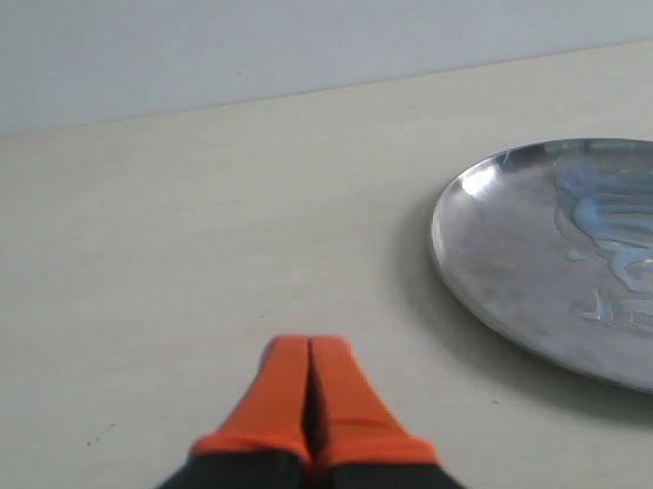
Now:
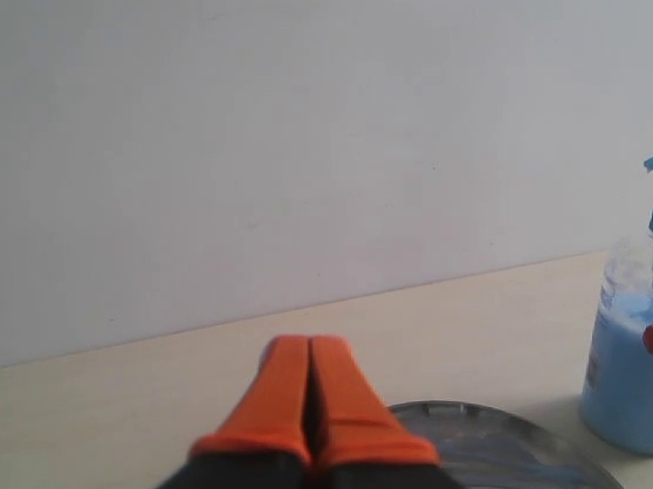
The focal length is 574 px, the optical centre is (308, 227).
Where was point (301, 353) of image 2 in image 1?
on the gripper
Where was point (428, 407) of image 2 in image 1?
[589, 144]
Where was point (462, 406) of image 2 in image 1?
[632, 143]
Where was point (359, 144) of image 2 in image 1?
out of view
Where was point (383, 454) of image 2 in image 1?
on the gripper
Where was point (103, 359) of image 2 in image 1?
[233, 111]
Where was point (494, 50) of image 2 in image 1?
out of view
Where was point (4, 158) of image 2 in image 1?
out of view
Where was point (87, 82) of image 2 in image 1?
out of view
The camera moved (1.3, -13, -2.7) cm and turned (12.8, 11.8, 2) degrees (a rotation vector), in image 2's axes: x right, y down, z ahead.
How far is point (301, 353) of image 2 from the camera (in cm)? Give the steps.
Same point in image 1: it moves with the camera, so can't triangulate
Depth by eye ~ 10.6 cm
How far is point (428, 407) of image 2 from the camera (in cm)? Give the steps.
Same point in image 1: (589, 144)
Lens distortion: small
With the camera's turn undone = (589, 144) rotated by (-12.8, -11.8, -2) degrees = (452, 268)
Parallax in y = 268 - 407 = -139 px
Pixels from centre = 268 - 227 = 41 px
Depth = (focal length * move down - pixels from centre * move ahead) / parallax = (574 * (-13) - 41 * (-2.7)) / (-139) = (-7462 - (-110.7)) / (-139) = -7351.3 / (-139) = 52.9 cm
